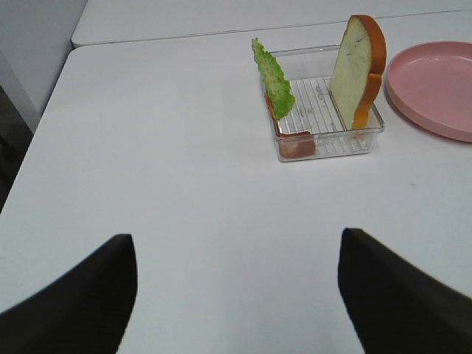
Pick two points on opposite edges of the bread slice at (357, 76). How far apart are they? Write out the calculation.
Physical size ≈ 13.7 cm
Endpoints: (345, 124), (372, 18)
Size in the image = √((372 − 345)² + (124 − 18)²) = 109 px
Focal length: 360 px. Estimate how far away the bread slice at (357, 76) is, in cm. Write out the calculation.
Depth = focal length × physical size ÷ size in the image = 360 × 13.7 ÷ 109 = 45.2 cm
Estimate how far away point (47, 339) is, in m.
0.067
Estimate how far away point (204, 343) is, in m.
0.334
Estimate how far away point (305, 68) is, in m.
0.580
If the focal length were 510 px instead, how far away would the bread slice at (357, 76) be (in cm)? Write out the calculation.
Depth = focal length × physical size ÷ size in the image = 510 × 13.7 ÷ 109 = 64.1 cm
